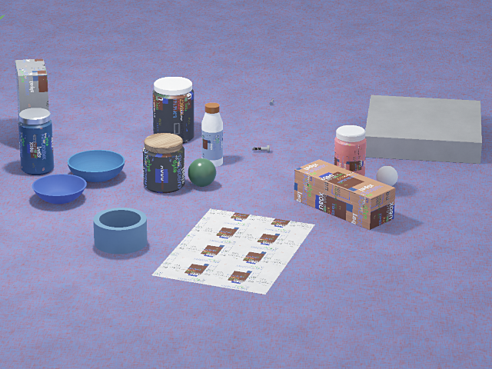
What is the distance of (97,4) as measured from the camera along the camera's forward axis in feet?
13.414

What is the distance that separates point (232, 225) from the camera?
9.158 feet

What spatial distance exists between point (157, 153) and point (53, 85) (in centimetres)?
68.1

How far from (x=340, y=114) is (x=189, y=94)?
0.389 meters

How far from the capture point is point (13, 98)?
11.186 ft

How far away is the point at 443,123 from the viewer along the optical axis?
10.337 ft

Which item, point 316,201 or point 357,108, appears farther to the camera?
point 357,108

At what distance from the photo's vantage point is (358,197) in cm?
277.3

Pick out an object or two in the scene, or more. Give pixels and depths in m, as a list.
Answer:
- ball [387,175]: 2.935 m
- bowl [96,164]: 3.029 m

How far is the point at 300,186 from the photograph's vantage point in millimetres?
2876

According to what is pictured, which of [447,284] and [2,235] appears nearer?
[447,284]

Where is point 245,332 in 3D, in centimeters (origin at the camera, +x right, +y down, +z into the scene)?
(-0.1, 24.1, 242.0)

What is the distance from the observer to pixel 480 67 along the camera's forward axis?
3.630 meters

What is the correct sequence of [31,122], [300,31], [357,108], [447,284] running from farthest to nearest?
[300,31] → [357,108] → [31,122] → [447,284]

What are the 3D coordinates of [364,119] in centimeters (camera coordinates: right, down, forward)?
(26.2, -14.4, 330.1)

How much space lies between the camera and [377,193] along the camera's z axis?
2.773 metres

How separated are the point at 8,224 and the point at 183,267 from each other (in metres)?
0.380

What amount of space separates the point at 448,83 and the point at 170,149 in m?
0.909
